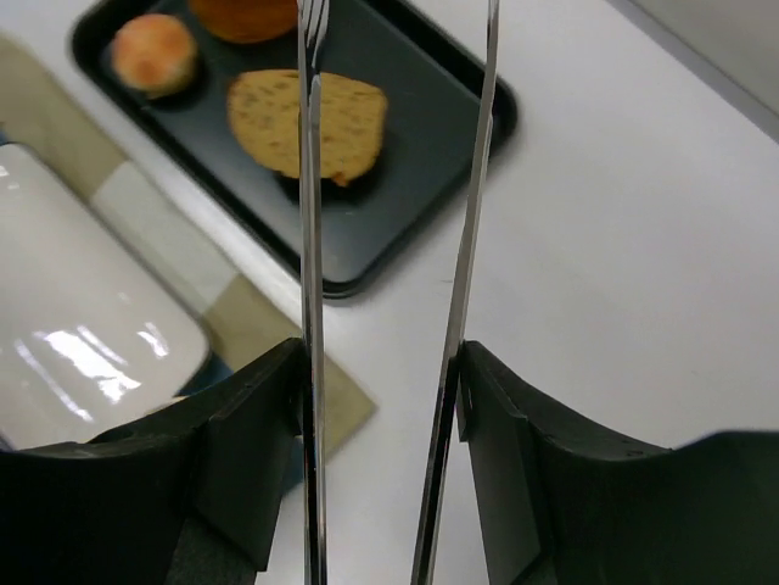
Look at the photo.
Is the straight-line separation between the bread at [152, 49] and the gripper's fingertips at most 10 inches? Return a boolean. False
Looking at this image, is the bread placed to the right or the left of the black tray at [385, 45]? Left.
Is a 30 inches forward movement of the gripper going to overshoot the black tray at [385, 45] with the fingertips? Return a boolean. True
